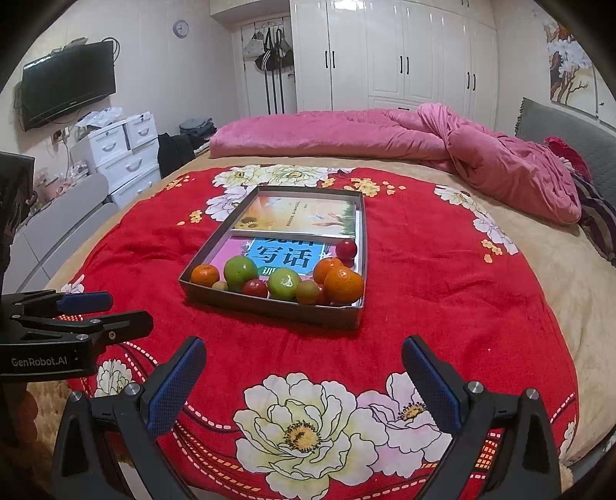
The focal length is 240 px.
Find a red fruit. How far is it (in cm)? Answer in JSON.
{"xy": [255, 287], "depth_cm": 25.8}
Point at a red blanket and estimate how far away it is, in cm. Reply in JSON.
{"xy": [292, 410], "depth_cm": 18.4}
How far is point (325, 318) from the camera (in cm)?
24.4
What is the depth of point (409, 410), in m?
0.167
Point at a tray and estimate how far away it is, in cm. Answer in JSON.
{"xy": [347, 316], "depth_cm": 23.9}
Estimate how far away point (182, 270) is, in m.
0.333
